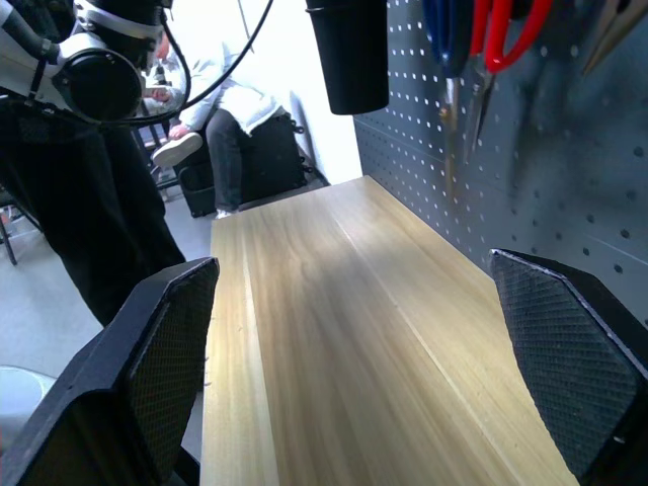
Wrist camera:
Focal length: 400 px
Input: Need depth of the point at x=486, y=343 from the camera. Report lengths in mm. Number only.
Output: 326
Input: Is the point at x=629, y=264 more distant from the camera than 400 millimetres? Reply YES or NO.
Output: NO
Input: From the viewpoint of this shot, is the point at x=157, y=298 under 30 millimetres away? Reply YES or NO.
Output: NO
